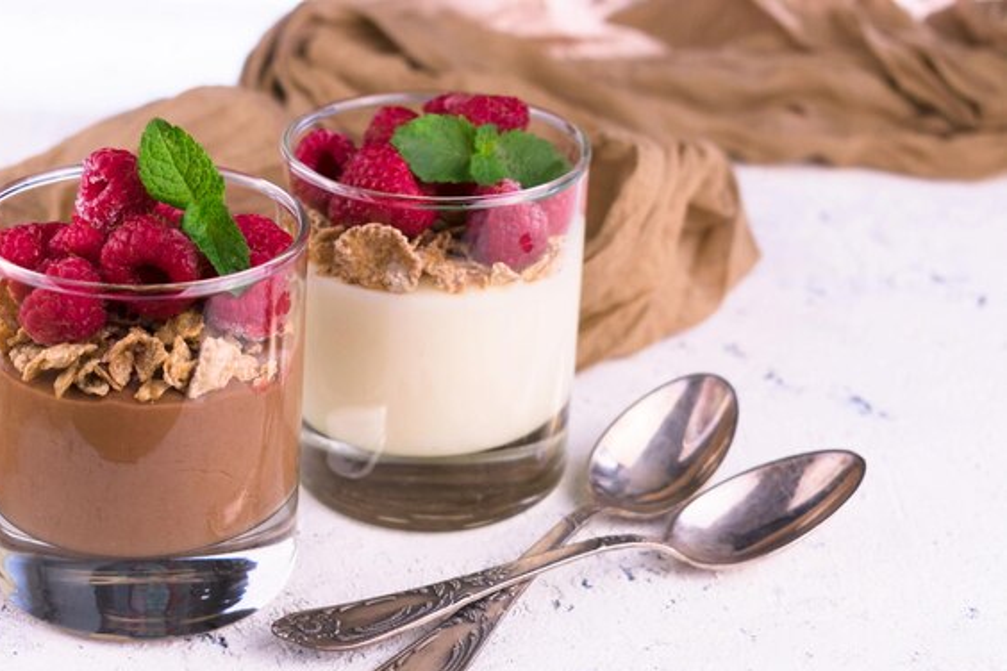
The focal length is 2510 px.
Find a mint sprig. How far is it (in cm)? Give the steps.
Pixel: (475, 152)
Edges: (391, 140), (570, 166)
Size in pixels = sqrt((570 - 391)^2 + (166 - 140)^2) = 181 px
Actual size ≈ 4.0 cm
Distance from the camera = focal length * actual size / size in pixels = 2510 * 4.0 / 181 = 55.5 cm
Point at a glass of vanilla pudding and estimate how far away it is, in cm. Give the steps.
Pixel: (440, 304)
Edges: (432, 529), (447, 93)
Size in pixels = sqrt((447 - 432)^2 + (529 - 93)^2) = 436 px
Actual size ≈ 9.9 cm
Distance from the camera = focal length * actual size / size in pixels = 2510 * 9.9 / 436 = 57.0 cm
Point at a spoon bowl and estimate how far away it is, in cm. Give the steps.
Pixel: (763, 507)
Edges: (670, 548), (865, 464)
Size in pixels = sqrt((865 - 670)^2 + (548 - 464)^2) = 212 px
Actual size ≈ 4.9 cm
Distance from the camera = focal length * actual size / size in pixels = 2510 * 4.9 / 212 = 58.0 cm
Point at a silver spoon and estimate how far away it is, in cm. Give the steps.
Pixel: (682, 536)
Edges: (286, 637), (859, 477)
Size in pixels = sqrt((859 - 286)^2 + (637 - 477)^2) = 595 px
Actual size ≈ 13.7 cm
Distance from the camera = focal length * actual size / size in pixels = 2510 * 13.7 / 595 = 57.8 cm
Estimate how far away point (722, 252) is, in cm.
71.1
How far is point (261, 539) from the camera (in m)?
0.547
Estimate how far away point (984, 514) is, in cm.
60.2
